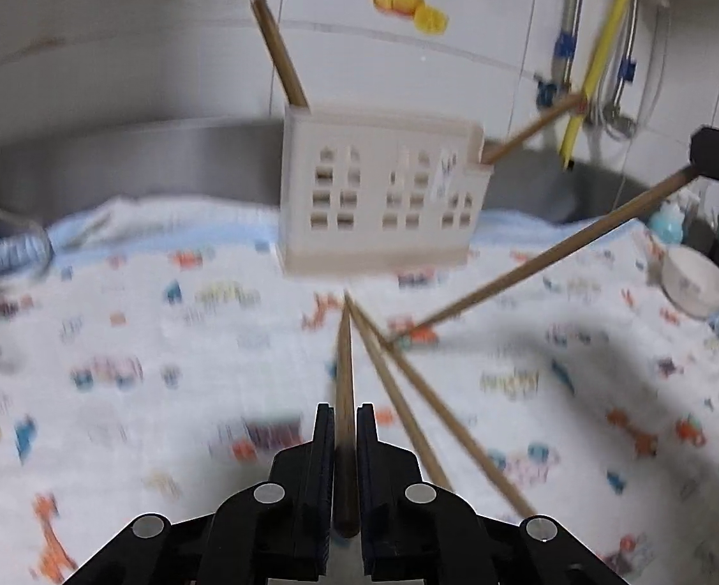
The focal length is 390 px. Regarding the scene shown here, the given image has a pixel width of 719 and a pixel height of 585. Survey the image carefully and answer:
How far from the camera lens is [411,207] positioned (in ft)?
1.09

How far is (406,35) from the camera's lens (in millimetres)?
386

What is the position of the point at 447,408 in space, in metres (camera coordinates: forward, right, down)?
(0.235, 0.056, 0.072)

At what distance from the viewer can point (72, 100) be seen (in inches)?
11.64

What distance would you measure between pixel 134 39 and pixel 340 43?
0.726 ft

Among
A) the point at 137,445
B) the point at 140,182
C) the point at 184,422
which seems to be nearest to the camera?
the point at 137,445

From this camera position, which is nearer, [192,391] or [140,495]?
[140,495]

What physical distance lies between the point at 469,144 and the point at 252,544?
0.33m

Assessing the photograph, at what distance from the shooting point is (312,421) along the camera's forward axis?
213 millimetres

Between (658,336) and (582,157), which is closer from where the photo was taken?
(658,336)

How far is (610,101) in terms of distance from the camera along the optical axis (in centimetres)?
48.7

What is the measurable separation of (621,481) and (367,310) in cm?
23.0

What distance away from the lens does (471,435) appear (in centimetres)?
21.9

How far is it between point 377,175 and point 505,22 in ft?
1.10

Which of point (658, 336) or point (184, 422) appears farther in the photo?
point (658, 336)

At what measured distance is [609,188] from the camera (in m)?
0.60

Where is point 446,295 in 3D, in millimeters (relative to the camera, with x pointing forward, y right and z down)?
(347, 78, 2)

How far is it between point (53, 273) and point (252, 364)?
23.4 centimetres

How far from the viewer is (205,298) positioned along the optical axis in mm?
292

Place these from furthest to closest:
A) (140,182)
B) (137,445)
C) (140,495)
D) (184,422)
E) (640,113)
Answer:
(640,113) > (140,182) > (184,422) > (137,445) > (140,495)

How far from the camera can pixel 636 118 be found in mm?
559

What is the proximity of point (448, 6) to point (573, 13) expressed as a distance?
7.52 inches

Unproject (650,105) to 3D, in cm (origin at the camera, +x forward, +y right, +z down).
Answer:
(52.2, 54.2, -35.7)
